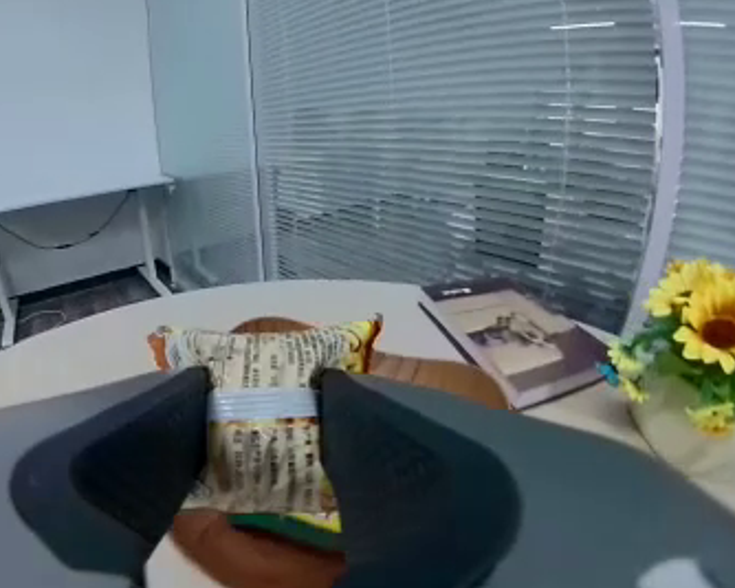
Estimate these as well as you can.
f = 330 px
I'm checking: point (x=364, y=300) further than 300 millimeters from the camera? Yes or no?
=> Yes
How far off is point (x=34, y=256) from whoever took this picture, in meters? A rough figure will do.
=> Around 1.28 meters
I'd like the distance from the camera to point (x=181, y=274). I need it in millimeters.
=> Around 1853 millimeters
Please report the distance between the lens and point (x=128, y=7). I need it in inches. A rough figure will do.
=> Around 44 inches
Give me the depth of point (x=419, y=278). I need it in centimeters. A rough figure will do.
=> Around 83 centimeters
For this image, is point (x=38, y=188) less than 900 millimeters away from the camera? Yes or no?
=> No
